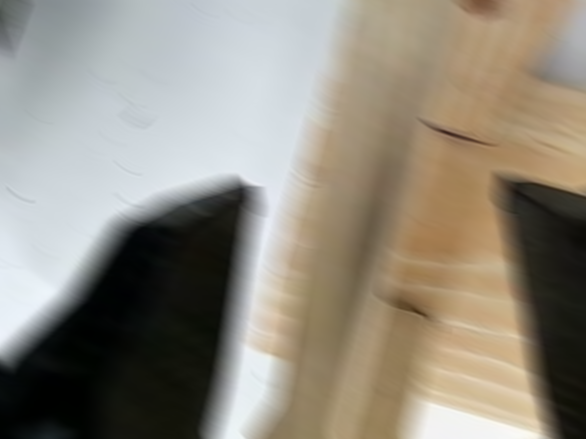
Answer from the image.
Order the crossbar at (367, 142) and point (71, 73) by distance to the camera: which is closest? The crossbar at (367, 142).
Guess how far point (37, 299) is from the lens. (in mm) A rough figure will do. 261 millimetres.
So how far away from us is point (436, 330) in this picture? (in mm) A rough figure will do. 201 millimetres.
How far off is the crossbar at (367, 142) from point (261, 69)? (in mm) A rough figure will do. 187 millimetres.
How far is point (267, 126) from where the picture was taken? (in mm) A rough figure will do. 239 millimetres.
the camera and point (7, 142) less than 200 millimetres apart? No.
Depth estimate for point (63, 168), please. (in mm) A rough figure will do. 255 millimetres.
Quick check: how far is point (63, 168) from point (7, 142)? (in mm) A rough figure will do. 28 millimetres.
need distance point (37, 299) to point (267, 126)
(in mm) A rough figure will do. 130 millimetres.
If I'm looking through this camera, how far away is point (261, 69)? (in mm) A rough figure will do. 237 millimetres.
